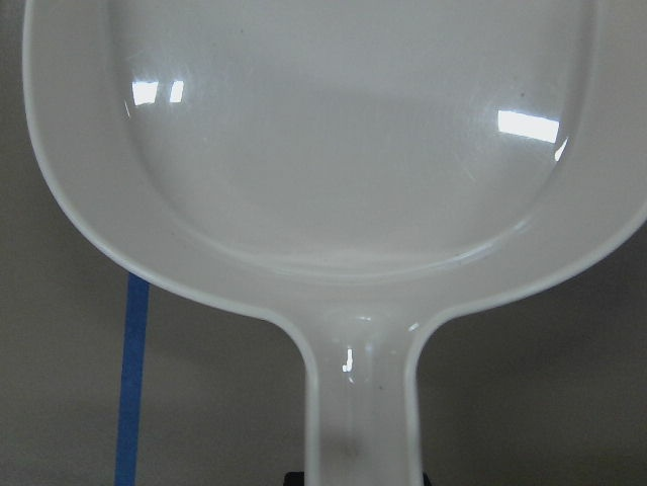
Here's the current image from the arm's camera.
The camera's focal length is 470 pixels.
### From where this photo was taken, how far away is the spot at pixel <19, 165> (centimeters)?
21.7 cm or so.

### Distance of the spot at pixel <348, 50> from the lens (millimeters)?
Its depth is about 197 mm.

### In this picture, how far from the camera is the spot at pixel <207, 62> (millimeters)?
Around 200 mm.

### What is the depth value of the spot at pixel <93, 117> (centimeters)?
18.3 cm, roughly.

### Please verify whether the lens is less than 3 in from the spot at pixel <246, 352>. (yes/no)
no

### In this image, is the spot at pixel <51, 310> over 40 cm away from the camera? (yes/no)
no

